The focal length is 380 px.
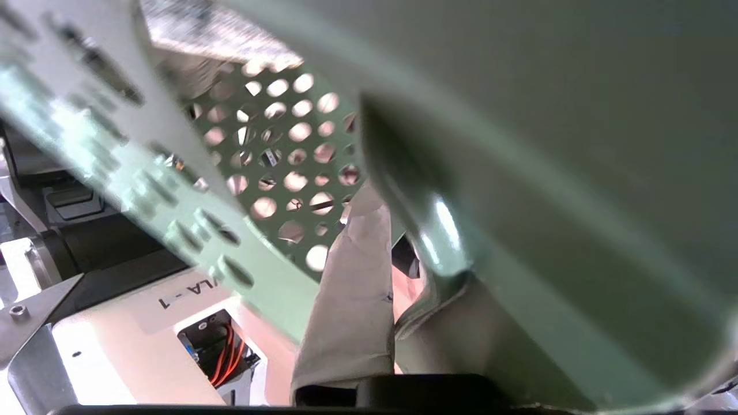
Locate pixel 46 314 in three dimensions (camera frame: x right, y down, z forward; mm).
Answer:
(-290, 92, 336)

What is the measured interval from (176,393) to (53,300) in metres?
0.147

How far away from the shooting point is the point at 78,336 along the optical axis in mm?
333

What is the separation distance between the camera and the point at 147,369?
0.333 metres

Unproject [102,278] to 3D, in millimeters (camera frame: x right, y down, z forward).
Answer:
(-266, 66, 374)

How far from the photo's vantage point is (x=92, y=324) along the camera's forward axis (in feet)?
1.119

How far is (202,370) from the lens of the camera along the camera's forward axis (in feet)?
1.208

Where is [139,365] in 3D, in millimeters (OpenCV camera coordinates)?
(-204, 137, 332)

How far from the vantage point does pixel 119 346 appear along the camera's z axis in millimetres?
336

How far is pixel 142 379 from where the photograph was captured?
326mm

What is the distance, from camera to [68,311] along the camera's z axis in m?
0.343

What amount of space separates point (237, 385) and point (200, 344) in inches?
2.24

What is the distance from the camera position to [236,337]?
15.84 inches

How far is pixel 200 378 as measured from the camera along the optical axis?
1.126 ft
